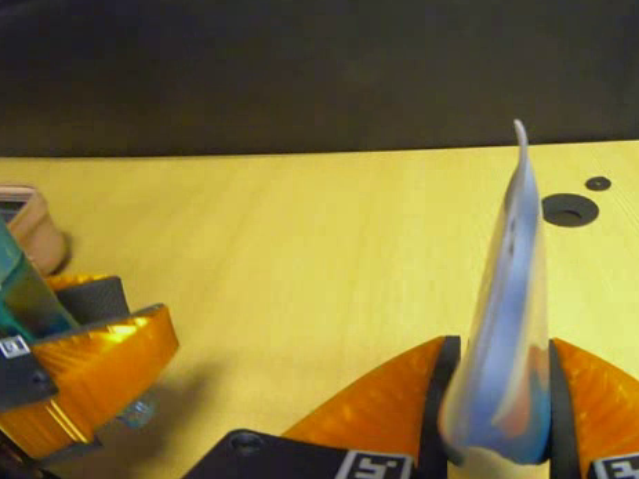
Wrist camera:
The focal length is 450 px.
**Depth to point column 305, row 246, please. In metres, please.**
The camera is 0.374 m from point column 305, row 246.

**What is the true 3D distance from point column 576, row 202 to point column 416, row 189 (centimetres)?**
Roughly 15.4 cm in a straight line.

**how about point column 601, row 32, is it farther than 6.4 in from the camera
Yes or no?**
Yes.

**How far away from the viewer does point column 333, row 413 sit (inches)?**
It's 4.1 in away.

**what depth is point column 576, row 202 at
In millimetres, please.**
It's 348 mm away.

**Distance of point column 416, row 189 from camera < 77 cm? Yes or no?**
Yes.

